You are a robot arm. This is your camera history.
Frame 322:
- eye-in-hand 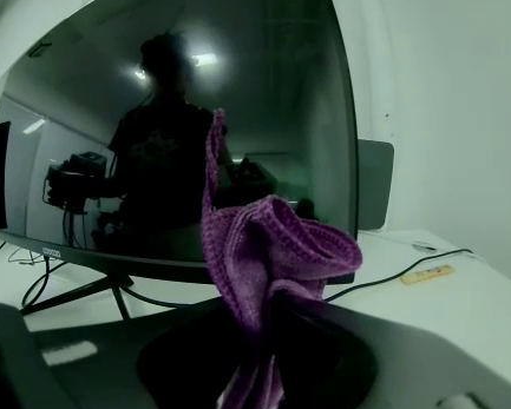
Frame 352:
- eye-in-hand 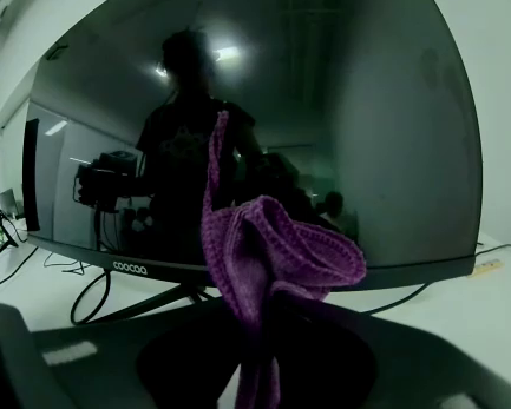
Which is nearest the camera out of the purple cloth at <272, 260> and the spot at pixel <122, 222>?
The purple cloth at <272, 260>.

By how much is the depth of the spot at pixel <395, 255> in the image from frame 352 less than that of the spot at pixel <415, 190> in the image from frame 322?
36.3 centimeters.

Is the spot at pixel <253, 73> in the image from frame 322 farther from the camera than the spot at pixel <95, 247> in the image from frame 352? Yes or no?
No.

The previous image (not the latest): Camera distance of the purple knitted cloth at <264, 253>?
Roughly 9.7 centimeters.

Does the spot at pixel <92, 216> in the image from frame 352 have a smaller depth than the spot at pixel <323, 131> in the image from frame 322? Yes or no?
No.

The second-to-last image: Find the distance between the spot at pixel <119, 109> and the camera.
Roughly 12.4 centimeters.

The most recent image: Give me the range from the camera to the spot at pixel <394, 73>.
Roughly 9.1 centimeters.

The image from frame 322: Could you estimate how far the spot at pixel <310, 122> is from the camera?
Roughly 11.5 centimeters.

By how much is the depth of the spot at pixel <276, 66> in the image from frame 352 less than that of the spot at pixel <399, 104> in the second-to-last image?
32.3 centimeters.

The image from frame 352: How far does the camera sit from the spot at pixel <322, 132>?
Roughly 10.8 centimeters.

